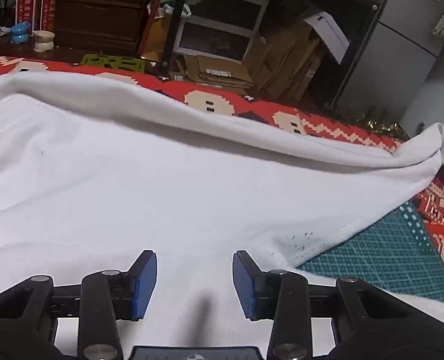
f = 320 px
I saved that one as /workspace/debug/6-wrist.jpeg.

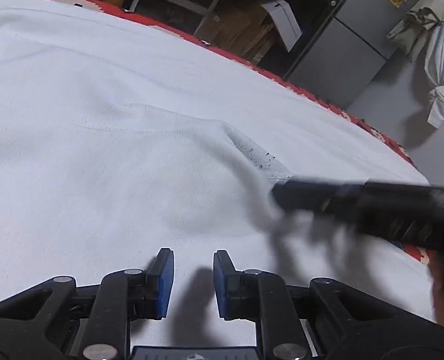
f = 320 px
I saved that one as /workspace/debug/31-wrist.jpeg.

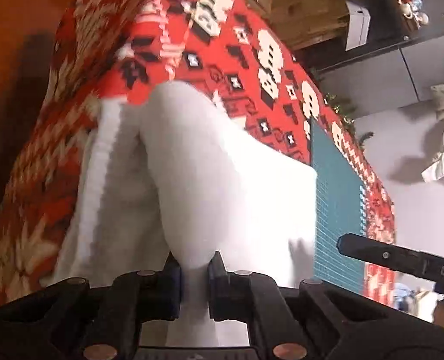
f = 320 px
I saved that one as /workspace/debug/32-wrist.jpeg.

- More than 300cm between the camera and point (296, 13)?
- no
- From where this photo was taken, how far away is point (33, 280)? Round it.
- In camera coordinates, point (33, 280) has a depth of 17cm.
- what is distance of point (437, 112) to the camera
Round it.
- The distance from the camera to point (437, 112) is 166cm.
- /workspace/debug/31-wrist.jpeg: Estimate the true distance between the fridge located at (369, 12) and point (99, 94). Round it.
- The straight-line distance between the fridge located at (369, 12) and point (99, 94) is 174cm.
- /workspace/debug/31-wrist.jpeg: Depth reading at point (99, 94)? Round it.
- Seen from the camera, point (99, 94) lies at a depth of 22cm.
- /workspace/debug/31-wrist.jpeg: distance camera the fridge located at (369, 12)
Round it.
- Looking through the camera, the fridge located at (369, 12) is about 144cm away.
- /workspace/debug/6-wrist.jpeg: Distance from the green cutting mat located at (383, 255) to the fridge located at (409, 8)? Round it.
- Taking depth into account, the fridge located at (409, 8) and the green cutting mat located at (383, 255) are 158cm apart.
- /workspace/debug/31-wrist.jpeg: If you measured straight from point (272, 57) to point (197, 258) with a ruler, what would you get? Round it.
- Straight-line distance, point (272, 57) to point (197, 258): 179cm.
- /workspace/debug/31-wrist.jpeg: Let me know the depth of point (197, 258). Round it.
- The camera is separated from point (197, 258) by 17cm.
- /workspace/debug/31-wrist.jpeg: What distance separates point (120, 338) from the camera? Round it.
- Seen from the camera, point (120, 338) lies at a depth of 6cm.
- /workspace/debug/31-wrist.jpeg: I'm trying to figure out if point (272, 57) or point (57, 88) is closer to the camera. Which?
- Between point (272, 57) and point (57, 88), the one that comes first in depth is point (57, 88).
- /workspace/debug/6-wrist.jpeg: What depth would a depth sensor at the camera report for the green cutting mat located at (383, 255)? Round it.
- The image puts the green cutting mat located at (383, 255) at a depth of 31cm.
